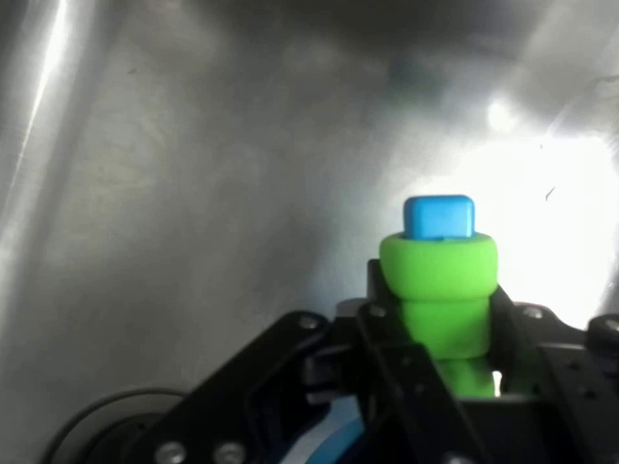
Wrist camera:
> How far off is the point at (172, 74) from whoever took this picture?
22.7 cm, roughly.
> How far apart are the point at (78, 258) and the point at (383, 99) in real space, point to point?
It comes to 16.6 cm.
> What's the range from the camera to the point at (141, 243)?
Approximately 23.7 cm.
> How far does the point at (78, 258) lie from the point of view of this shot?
Around 23.7 cm.
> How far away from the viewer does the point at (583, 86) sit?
Roughly 22.6 cm.
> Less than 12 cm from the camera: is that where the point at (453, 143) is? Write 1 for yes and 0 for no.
0
